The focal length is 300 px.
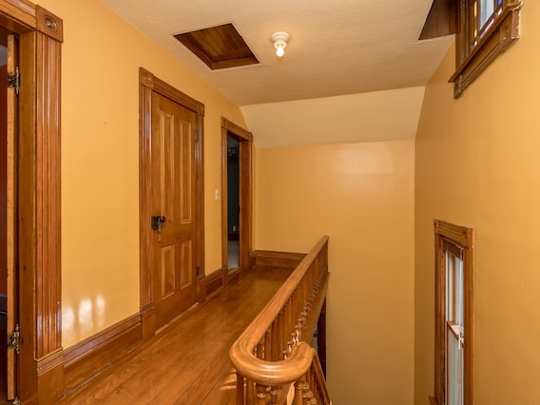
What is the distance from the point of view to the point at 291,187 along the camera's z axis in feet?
16.1

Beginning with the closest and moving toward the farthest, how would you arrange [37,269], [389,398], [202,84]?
[37,269] < [202,84] < [389,398]

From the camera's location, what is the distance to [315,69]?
311 cm

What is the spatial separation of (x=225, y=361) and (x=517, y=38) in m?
2.58

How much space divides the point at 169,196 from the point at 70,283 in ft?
3.74

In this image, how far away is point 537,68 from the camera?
1438mm

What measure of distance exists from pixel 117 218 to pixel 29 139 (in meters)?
0.73

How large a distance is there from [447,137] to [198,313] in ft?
9.51

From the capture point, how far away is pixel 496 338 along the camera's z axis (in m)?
1.89

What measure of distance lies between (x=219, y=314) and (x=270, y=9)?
8.73 feet

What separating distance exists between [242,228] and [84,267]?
294 cm

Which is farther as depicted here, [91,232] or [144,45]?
[144,45]

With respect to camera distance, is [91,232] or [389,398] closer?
[91,232]

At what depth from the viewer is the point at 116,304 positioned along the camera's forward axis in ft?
6.79

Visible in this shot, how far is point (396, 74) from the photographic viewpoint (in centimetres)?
328

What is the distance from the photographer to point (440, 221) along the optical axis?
9.92 feet

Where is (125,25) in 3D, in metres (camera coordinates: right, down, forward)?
(-1.07, -1.31, 2.15)

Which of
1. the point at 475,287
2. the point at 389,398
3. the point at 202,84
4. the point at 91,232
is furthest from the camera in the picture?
the point at 389,398

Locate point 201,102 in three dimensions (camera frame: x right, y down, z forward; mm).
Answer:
(-754, -1091, 3209)

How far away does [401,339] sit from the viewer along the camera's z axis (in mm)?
4409

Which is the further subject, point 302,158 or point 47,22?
point 302,158

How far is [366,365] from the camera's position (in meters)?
4.58

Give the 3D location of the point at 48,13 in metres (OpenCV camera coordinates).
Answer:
(-1.22, -1.04, 1.58)
